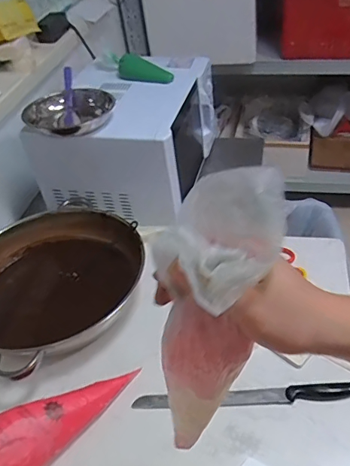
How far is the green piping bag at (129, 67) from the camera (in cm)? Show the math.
Edge pixels: (95, 62), (171, 73)
Actual span ≈ 19.5 cm
Span in pixels = √((171 - 95)² + (73 - 62)²) = 77 px
Focal length ≈ 440 px
Depth = focal length · actual span / span in pixels = 440 · 19.5 / 77 = 111.4 cm
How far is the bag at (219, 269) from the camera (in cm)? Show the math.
Edge pixels: (259, 167), (178, 449)
Actual span ≈ 23.7 cm
Span in pixels = √((259 - 178)² + (449 - 167)²) = 293 px
Depth = focal length · actual span / span in pixels = 440 · 23.7 / 293 = 35.6 cm
